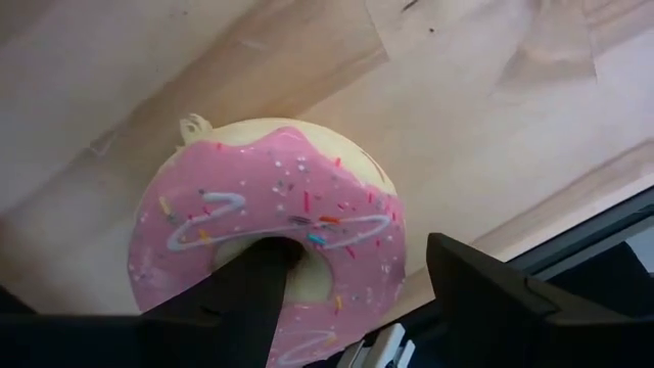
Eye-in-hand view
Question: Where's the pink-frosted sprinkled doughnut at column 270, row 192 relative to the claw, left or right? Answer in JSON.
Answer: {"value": "left"}

